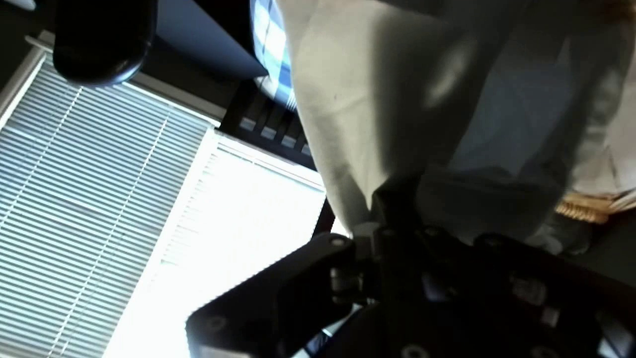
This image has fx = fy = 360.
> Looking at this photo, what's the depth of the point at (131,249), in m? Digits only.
1.443
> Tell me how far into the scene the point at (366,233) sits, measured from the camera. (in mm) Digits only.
135
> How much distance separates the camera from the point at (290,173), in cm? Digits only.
169.7
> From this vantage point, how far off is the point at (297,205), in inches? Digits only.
65.6
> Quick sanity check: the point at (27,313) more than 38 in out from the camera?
yep
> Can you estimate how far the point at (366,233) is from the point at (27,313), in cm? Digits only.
166.2
